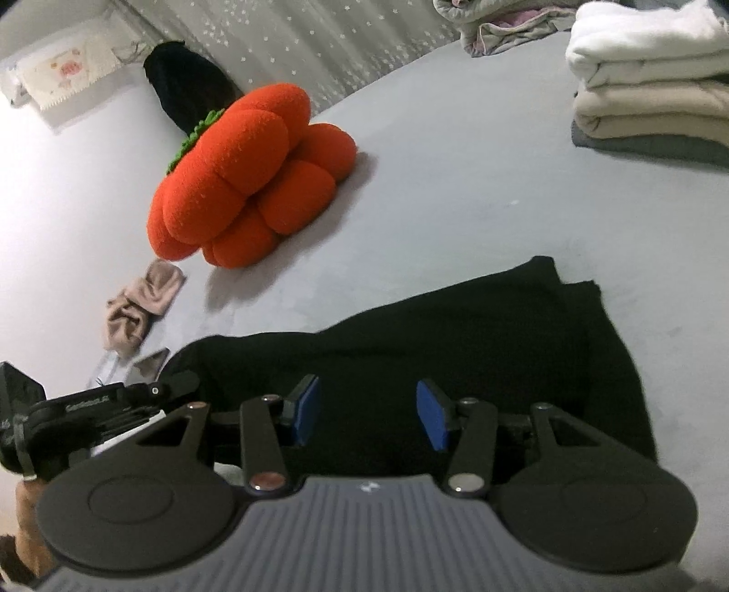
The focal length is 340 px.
Prompt: As seen in the photo, which lies farther from the camera: the surface at (502, 67) or the surface at (372, 38)?
Response: The surface at (372, 38)

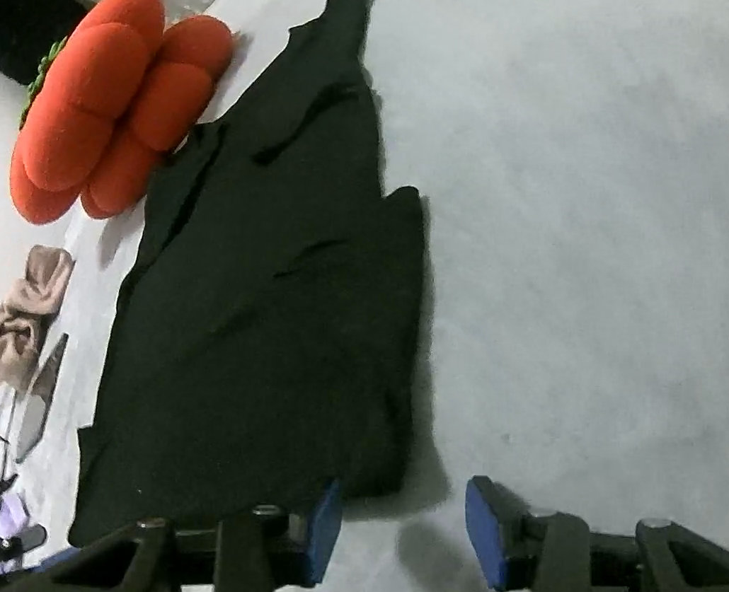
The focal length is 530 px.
Prompt: As seen in the photo, which lies farther from the camera: the surface at (345, 585) or the surface at (553, 39)?
Response: The surface at (553, 39)

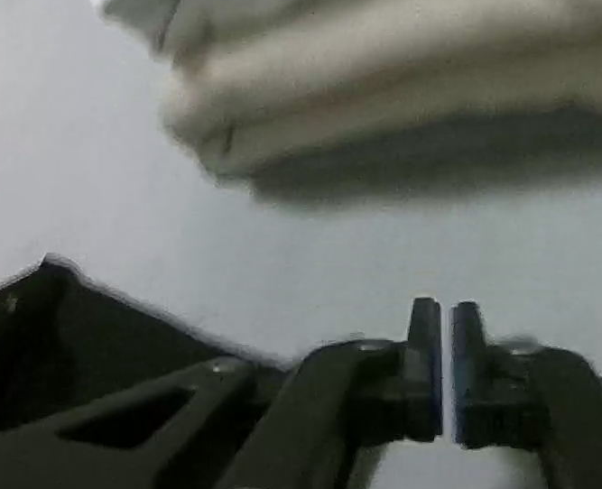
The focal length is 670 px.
Prompt: As seen in the photo, which lies farther from the camera: the surface at (264, 327) or the surface at (221, 220)?
Response: The surface at (221, 220)

